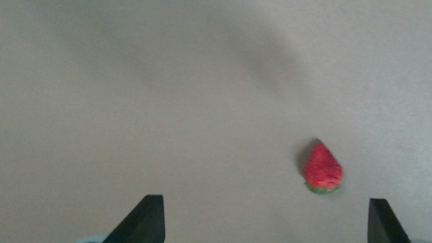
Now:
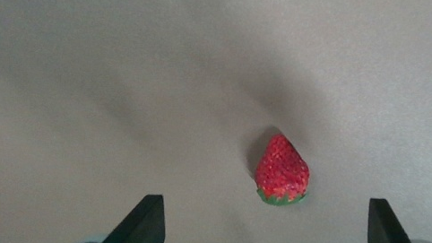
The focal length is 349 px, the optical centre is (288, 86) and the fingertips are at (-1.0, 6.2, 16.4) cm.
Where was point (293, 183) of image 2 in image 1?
[331, 178]
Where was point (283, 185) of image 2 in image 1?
[324, 179]
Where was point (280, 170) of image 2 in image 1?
[322, 168]
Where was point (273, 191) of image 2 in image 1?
[317, 183]
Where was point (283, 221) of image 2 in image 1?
[323, 207]
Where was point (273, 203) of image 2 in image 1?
[317, 192]
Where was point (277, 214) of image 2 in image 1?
[318, 201]
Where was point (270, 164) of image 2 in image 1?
[314, 164]
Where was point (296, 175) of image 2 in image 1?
[333, 172]
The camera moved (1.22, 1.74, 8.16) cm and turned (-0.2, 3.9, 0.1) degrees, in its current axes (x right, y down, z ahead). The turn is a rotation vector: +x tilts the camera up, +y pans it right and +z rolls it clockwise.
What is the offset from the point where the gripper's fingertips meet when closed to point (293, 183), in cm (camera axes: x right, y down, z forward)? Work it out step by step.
Same point in image 1: (331, 178)
Lens distortion: small
Without the rotation = (331, 178) rotated by (0.2, -3.9, -0.1) degrees = (307, 176)
Shift in x = 307 − 293 = 14 px
Pixels from centre = 307 − 288 = 19 px
Depth = (focal length × move right − pixels from centre × move ahead) / shift = (349 × 1.22 − 19 × 8.16) / 14 = (425.78 − 155.04) / 14 = 270.74 / 14 = 19.3 cm
Right of the camera = (x − centre x) × depth / focal length = (293 − 288) × 19.3 / 349 = 0.3 cm
Down from the camera = (y − centre y) × depth / focal length = (183 − 86) × 19.3 / 349 = 5.4 cm
Offset = (right, down, depth) − fingertips = (0.3, 5.4, 19.3) − (-1.0, 6.2, 16.4) = (1.3, -0.8, 2.9) cm
Between the fingers? no
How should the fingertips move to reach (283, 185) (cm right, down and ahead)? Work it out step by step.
Same point in image 1: (324, 179)
Lens distortion: small
Without the rotation = (324, 179) rotated by (0.2, -3.9, -0.1) degrees = (300, 177)
Shift in x = 300 − 283 = 17 px
Pixels from centre = 300 − 288 = 12 px
Depth = (focal length × move right − pixels from centre × move ahead) / shift = (349 × 1.22 − 12 × 8.16) / 17 = (425.78 − 97.92) / 17 = 327.86 / 17 = 19.3 cm
Right of the camera = (x − centre x) × depth / focal length = (283 − 288) × 19.3 / 349 = -0.3 cm
Down from the camera = (y − centre y) × depth / focal length = (185 − 86) × 19.3 / 349 = 5.5 cm
Offset = (right, down, depth) − fingertips = (-0.3, 5.5, 19.3) − (-1.0, 6.2, 16.4) = (0.7, -0.7, 2.9) cm
Between the fingers? no
